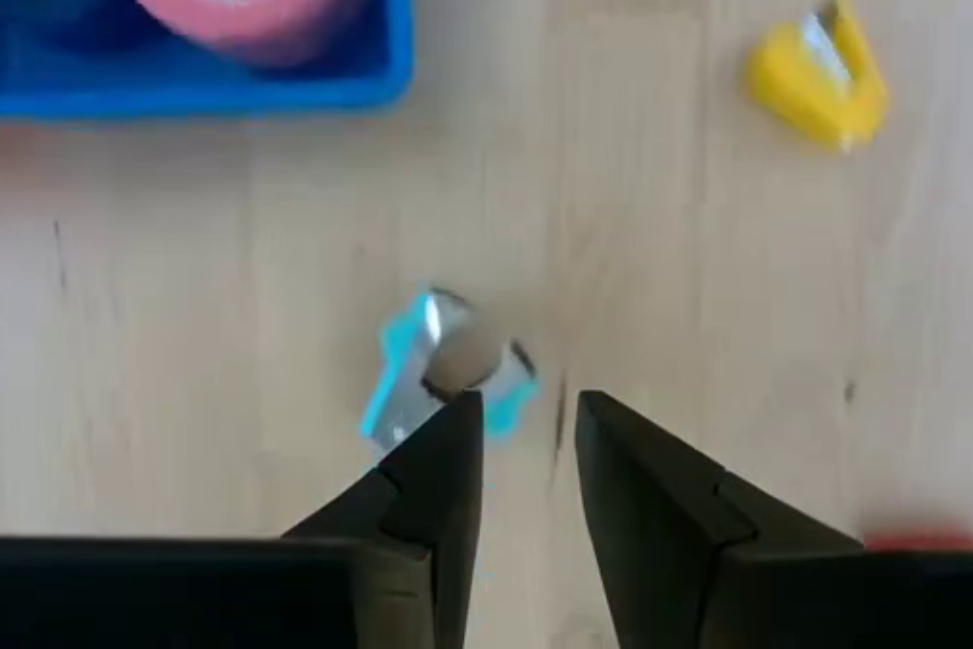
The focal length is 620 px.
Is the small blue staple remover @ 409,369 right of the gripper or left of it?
Left, no doubt.

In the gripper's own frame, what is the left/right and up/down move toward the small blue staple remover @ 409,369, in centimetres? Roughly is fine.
It's 3 centimetres left and 3 centimetres down in the gripper's frame.

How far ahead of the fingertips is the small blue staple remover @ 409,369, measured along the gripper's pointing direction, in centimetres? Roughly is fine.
About 8 centimetres.

